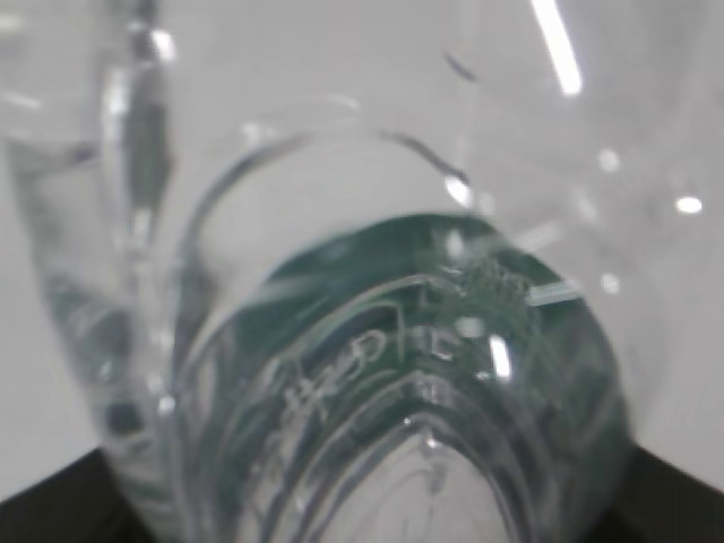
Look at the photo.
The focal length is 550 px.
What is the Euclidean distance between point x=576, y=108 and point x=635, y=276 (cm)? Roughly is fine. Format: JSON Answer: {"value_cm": 10}
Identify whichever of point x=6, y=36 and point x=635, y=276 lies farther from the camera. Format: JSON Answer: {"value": "point x=635, y=276"}
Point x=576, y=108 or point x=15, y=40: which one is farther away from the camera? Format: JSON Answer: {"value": "point x=576, y=108"}
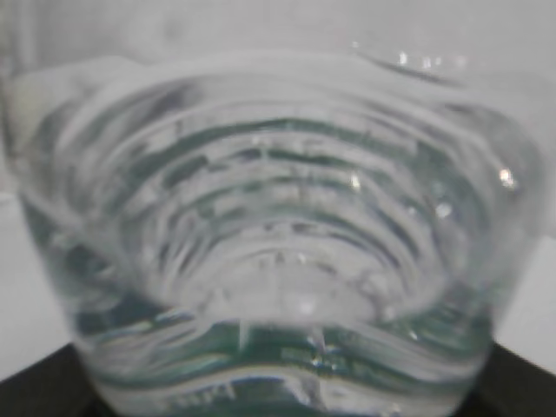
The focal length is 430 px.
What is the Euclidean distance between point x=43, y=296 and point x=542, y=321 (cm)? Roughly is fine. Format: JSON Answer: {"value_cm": 36}
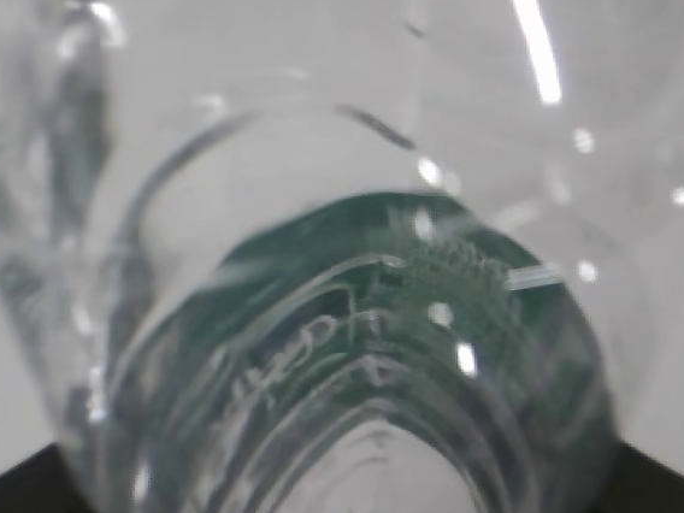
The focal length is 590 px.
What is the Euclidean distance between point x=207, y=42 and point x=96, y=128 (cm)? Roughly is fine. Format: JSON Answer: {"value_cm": 7}
